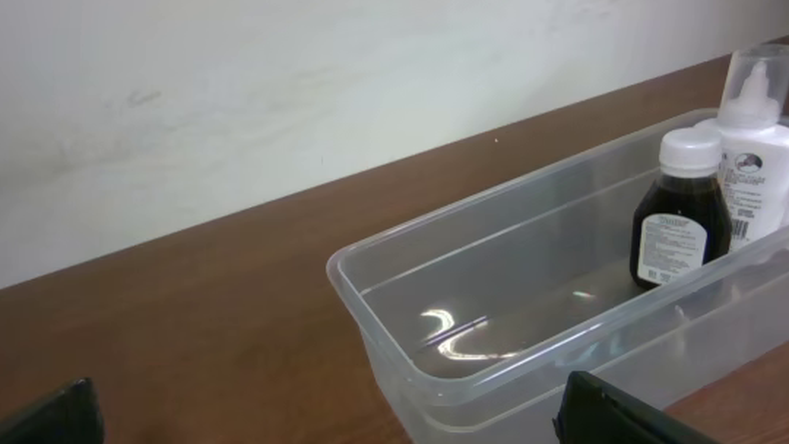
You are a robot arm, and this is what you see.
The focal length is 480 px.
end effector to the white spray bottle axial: 224 mm.
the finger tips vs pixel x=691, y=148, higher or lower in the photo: Lower.
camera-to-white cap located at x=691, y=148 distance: 277 mm.
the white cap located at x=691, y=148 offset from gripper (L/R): 211 mm right.
